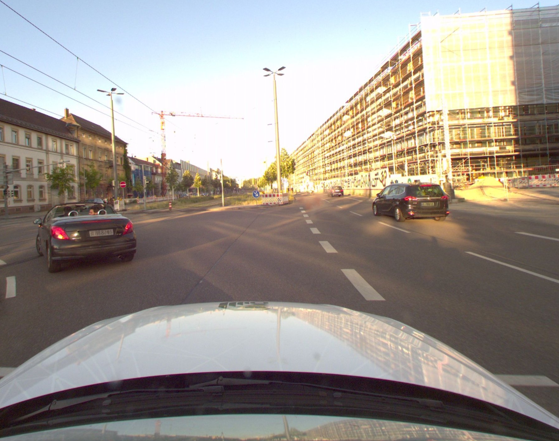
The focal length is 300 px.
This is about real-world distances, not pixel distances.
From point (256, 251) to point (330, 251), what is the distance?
5.76 feet

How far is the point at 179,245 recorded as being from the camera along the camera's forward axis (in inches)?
338

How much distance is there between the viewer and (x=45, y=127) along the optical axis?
4252 cm

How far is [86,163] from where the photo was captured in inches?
2088

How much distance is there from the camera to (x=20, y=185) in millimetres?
36581

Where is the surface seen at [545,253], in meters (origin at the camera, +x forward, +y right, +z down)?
(7.33, 5.48, 0.62)

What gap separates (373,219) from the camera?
14.3 meters

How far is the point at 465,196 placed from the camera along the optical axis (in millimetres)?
26002

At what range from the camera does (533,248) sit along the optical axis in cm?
790

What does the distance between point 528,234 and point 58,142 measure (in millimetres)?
56978

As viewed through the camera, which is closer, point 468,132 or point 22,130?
point 22,130

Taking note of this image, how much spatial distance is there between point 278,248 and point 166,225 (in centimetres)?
781

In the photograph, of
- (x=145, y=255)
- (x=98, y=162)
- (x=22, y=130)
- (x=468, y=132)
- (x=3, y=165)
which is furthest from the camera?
(x=98, y=162)

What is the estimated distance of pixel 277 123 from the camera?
27.6 m

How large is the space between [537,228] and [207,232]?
10848 mm

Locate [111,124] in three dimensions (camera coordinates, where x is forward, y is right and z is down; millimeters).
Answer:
(28030, -17094, -9518)

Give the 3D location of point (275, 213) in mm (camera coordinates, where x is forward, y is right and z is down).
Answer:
(18610, -371, -439)

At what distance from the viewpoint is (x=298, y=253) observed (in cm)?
735

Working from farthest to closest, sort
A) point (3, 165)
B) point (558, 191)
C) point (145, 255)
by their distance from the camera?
point (3, 165), point (558, 191), point (145, 255)

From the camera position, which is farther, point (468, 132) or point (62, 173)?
point (468, 132)

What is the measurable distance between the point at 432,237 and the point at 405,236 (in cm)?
67

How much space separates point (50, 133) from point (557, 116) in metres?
68.4

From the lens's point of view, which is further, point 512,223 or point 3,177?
point 3,177
